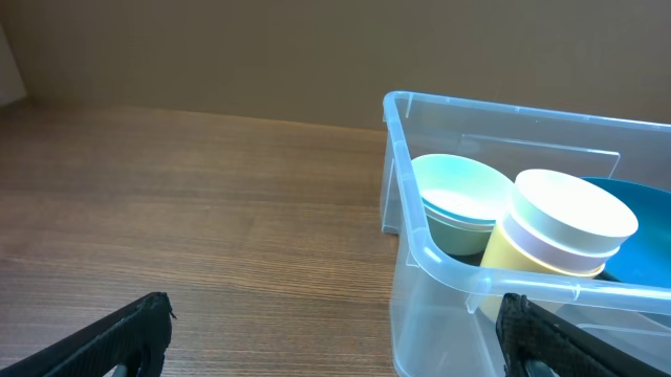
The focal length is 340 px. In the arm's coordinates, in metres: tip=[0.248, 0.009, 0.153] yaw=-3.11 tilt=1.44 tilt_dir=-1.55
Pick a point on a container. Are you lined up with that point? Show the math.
Container: pixel (518, 137)
Going straight down, the gripper lands: below the image
Offset right in the image ≈ 0.215 m
Offset up in the image ≈ 0.296 m
Image right, in the arm's axes = (cos(yaw), sin(yaw)) = (cos(-3.11), sin(-3.11)) = (-1.000, -0.032)
Image up, in the arm's axes = (-sin(yaw), cos(yaw)) = (0.032, -1.000)
Move = offset right × image right + offset up × image up = 0.215 × (-1.000, -0.032) + 0.296 × (0.032, -1.000) = (-0.206, -0.303) m
Target = tip + move = (0.248, 0.009) + (-0.206, -0.303) = (0.042, -0.294) m
Distance to move = √((-0.206)² + (-0.303)²) = 0.366 m
Lined up (within 0.02 m)? 0.366 ≥ 0.02, so no
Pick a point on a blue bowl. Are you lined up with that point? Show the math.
Blue bowl: pixel (640, 266)
Going straight down, the gripper lands: below the image
Offset right in the image ≈ 0.321 m
Offset up in the image ≈ 0.179 m
Image right, in the arm's axes = (cos(yaw), sin(yaw)) = (cos(-3.11), sin(-3.11)) = (-1.000, -0.032)
Image up, in the arm's axes = (-sin(yaw), cos(yaw)) = (0.032, -1.000)
Move = offset right × image right + offset up × image up = 0.321 × (-1.000, -0.032) + 0.179 × (0.032, -1.000) = (-0.315, -0.189) m
Target = tip + move = (0.248, 0.009) + (-0.315, -0.189) = (-0.067, -0.180) m
Distance to move = √((-0.315)² + (-0.189)²) = 0.367 m
Lined up (within 0.02 m)? 0.367 ≥ 0.02, so no
